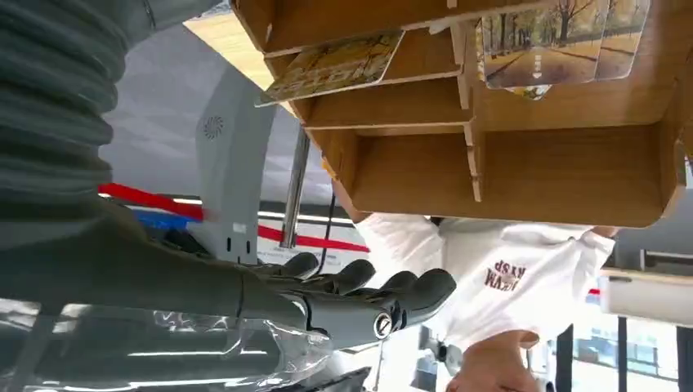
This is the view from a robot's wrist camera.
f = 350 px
What's the range from the camera to point column 584, row 251? Answer: 78.2 cm
What's the range from the camera to point column 460, row 120? Answer: 16.6 cm
What's the range from the camera to point column 224, row 144? Answer: 128.7 cm
What's the range from the camera to point column 470, row 239? Answer: 66.9 cm
What's the range from the camera to point column 538, row 60? Answer: 17.5 cm
What's the range from the camera to point column 164, row 210? Answer: 111.1 cm
Find the real distance, not the image one, between point column 224, row 144 and point column 486, row 182. Answer: 120.7 cm
